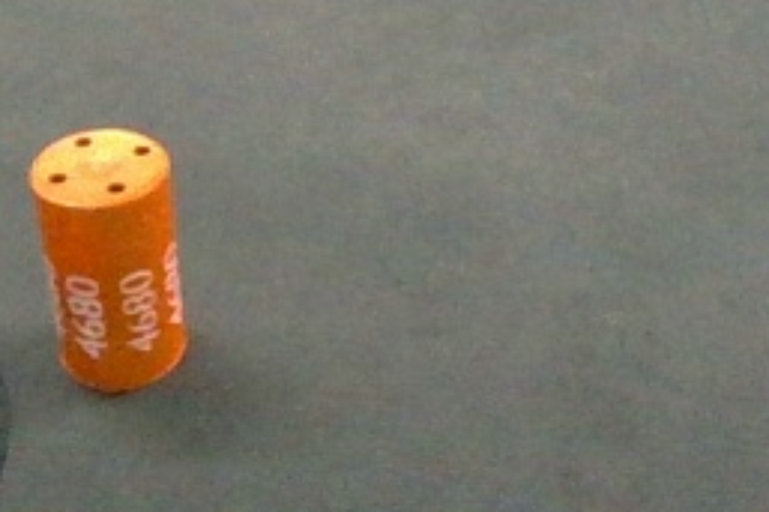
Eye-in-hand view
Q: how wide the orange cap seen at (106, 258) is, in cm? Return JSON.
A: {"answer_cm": 4.3}
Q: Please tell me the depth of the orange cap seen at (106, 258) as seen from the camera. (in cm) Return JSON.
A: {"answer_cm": 38.3}
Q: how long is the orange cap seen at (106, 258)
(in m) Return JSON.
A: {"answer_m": 0.092}
